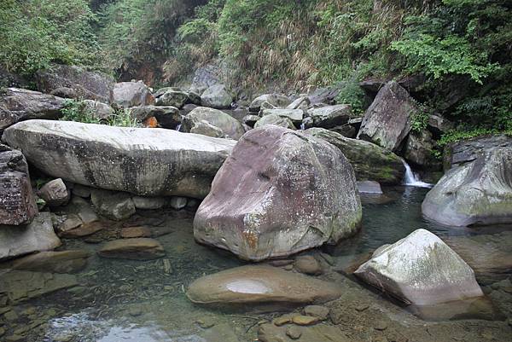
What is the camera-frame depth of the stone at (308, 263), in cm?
436.3
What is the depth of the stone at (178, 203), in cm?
608.6
